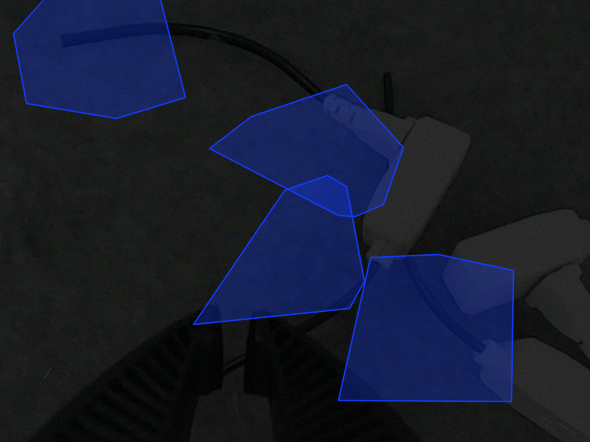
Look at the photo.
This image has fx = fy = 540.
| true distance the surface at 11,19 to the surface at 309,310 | 18.2 centimetres |
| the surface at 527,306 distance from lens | 22.9 centimetres |
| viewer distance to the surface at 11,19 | 24.0 centimetres |
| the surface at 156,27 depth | 24.5 centimetres |
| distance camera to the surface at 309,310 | 21.8 centimetres |
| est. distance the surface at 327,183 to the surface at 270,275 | 4.7 centimetres |
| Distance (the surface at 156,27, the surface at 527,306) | 20.0 centimetres |
